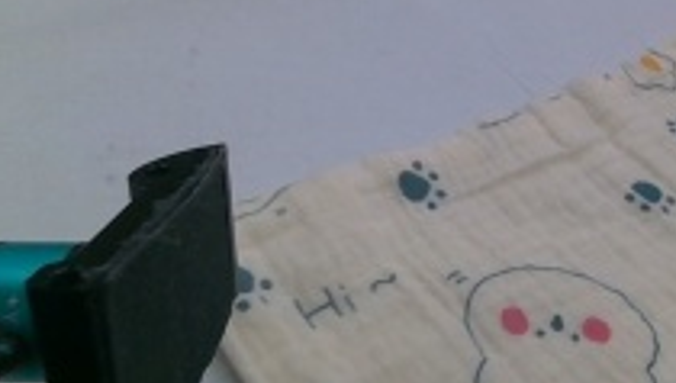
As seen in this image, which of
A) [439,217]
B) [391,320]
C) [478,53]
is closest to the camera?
[391,320]

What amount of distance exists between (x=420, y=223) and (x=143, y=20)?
0.13 metres

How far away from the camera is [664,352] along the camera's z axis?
0.633 ft

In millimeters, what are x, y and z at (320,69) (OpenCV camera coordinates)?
(-6, -44, 254)

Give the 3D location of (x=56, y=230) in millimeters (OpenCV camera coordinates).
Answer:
(-74, 10, 197)

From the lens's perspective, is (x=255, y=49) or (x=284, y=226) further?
(x=255, y=49)

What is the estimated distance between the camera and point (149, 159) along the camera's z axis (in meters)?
0.22

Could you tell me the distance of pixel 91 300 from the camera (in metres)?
0.07

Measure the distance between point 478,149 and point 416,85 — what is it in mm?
37

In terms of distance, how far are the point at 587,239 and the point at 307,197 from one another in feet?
0.29

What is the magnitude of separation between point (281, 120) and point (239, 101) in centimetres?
1.6

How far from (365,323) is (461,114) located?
0.307ft

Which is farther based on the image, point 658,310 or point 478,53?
point 478,53

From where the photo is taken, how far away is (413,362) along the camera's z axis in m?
0.18

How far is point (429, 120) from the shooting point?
0.24m

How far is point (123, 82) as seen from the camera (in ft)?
0.78

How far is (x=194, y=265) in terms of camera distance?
88 mm

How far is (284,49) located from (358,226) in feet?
0.27

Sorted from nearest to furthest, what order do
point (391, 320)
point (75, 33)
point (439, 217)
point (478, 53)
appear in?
1. point (391, 320)
2. point (439, 217)
3. point (75, 33)
4. point (478, 53)

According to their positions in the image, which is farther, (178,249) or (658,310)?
(658,310)

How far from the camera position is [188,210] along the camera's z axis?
86 mm

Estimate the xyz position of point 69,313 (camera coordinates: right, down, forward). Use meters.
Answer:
(-0.024, 0.011, 0.068)

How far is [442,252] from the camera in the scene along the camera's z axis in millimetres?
207
